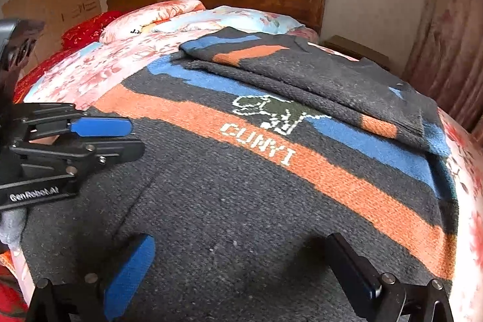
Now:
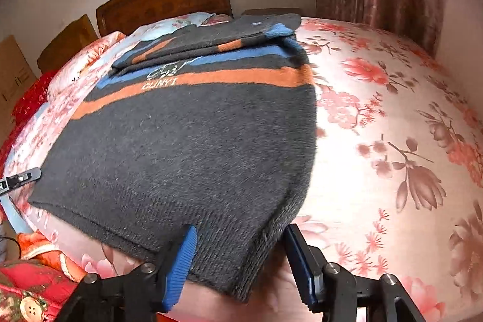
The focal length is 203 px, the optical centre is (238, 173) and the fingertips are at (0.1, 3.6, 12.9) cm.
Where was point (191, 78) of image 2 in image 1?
[321, 172]
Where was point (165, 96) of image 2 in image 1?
[268, 189]
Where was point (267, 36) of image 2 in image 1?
[429, 148]
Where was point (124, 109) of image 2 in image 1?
[181, 157]
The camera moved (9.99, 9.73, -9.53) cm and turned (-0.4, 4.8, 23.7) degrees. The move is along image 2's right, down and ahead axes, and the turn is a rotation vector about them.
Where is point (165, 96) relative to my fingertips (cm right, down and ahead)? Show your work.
In image 1: (268, 189)
Lens distortion: too large to triangulate
Depth by eye ≈ 21.6 cm
Right of the camera ≈ -8.6 cm
Down from the camera ≈ -9.0 cm
Offset = (right, down, depth) - fingertips = (-8.6, -9.0, 21.6) - (0.1, 3.6, 12.9) = (-8.7, -12.6, 8.7) cm
Between the fingers? no
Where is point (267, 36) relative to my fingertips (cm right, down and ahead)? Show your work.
In image 1: (429, 148)
Lens distortion: too large to triangulate
Depth by eye ≈ 23.3 cm
Right of the camera ≈ 4.1 cm
Down from the camera ≈ -19.0 cm
Offset = (right, down, depth) - fingertips = (4.1, -19.0, 23.3) - (0.1, 3.6, 12.9) = (4.0, -22.6, 10.4) cm
Between the fingers? no
